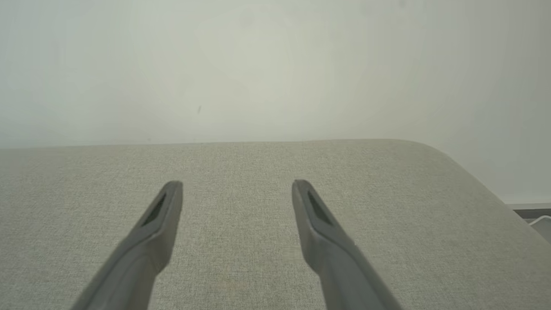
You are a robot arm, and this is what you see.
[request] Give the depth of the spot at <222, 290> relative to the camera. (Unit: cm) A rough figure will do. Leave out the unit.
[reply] 22
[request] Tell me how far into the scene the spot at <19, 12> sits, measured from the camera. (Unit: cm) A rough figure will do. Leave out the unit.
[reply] 43
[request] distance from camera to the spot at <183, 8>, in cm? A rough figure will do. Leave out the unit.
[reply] 47
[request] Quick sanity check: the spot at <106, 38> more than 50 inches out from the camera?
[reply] no
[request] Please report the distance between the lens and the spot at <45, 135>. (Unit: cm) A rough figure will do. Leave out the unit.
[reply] 55
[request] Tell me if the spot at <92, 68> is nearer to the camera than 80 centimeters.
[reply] yes
